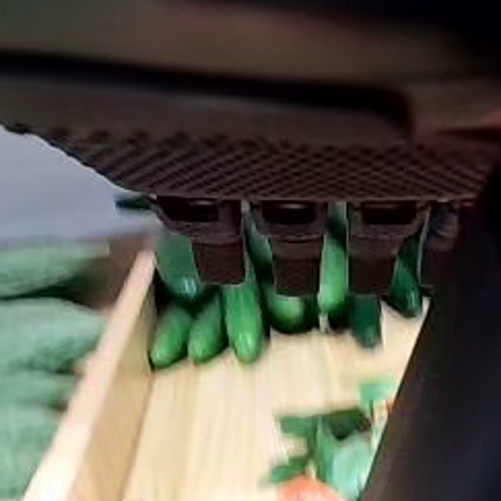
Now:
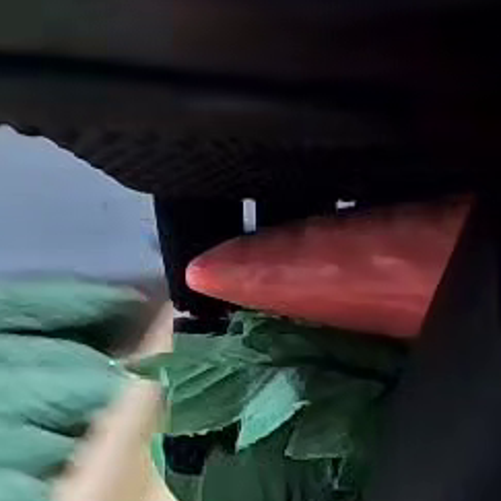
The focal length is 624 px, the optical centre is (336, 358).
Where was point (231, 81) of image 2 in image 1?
on the gripper
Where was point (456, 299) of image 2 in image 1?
on the gripper
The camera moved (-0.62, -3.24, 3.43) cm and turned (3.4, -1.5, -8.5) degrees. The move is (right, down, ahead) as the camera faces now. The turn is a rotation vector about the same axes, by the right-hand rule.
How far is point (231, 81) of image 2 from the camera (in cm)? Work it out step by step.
Same point in image 1: it moves with the camera, so can't triangulate
Estimated depth ≈ 5.2 cm
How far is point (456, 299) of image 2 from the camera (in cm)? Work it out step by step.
Same point in image 1: it moves with the camera, so can't triangulate
Estimated depth ≈ 6.0 cm
